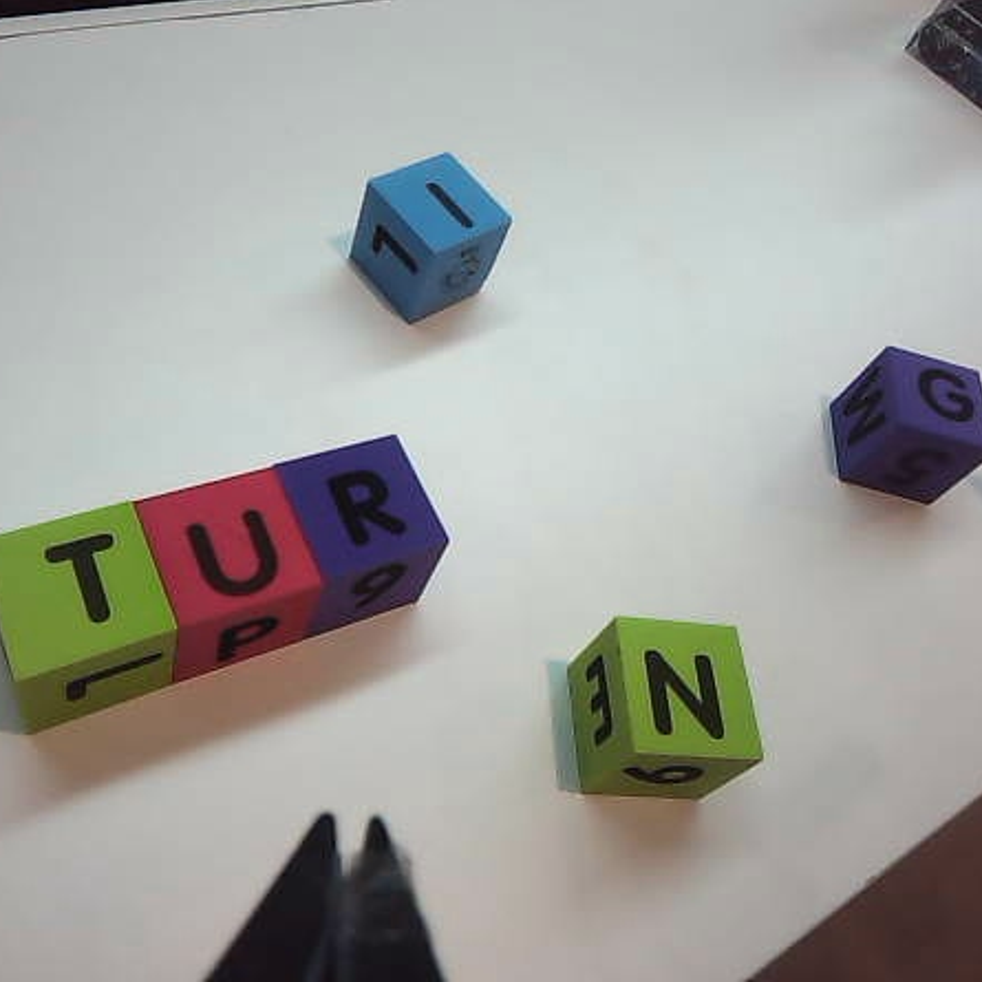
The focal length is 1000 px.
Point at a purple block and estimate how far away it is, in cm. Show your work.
Location: (914, 431)
Edge pixels: (894, 492), (932, 358)
Size in the image = sqrt((932 - 894)^2 + (492 - 358)^2) = 139 px
Physical size ≈ 6.8 cm
Depth = focal length * physical size / size in the image = 1000 * 6.8 / 139 = 48.9 cm
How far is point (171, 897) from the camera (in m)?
0.328
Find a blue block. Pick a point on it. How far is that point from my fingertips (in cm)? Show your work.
Where the fingertips would meet: pixel (346, 856), depth ≈ 9.5 cm
Blue block: pixel (429, 241), depth ≈ 45.4 cm
Forward = object depth - fingertip depth = 45.4 - 9.5 = 35.9 cm
Right of the fingertips ≈ 0.2 cm
Down from the fingertips ≈ -13.5 cm
Distance = sqrt(forward^2 + right^2 + down^2) = sqrt(35.9^2 + 0.2^2 + (-13.5)^2) = 38.4 cm
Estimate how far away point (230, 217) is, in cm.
50.1
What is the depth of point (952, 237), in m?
0.653
